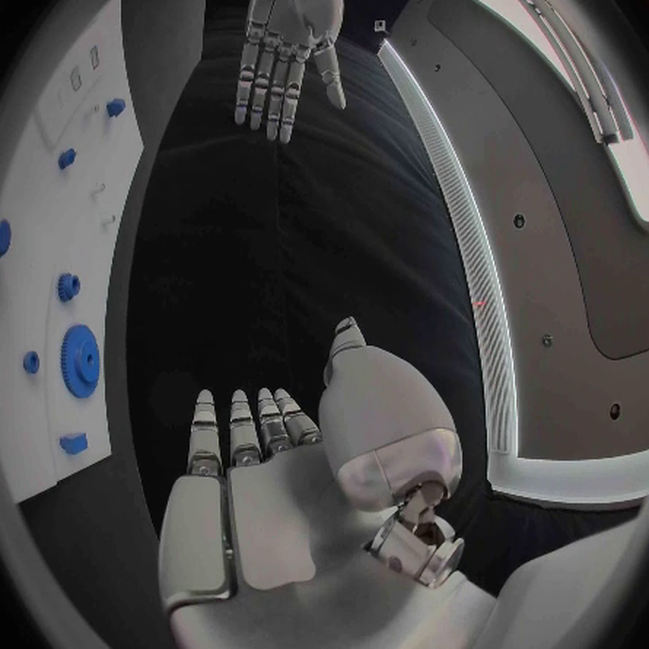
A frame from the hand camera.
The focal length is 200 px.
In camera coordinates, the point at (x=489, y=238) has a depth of one hundred four centimetres.
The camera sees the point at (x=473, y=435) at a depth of seventy-eight centimetres.
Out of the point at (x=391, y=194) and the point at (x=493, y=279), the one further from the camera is the point at (x=493, y=279).
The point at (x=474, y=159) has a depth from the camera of one hundred three centimetres.
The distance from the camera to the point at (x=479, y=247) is one hundred eight centimetres.
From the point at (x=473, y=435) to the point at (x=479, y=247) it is one hundred centimetres.
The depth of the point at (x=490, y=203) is ninety-nine centimetres.
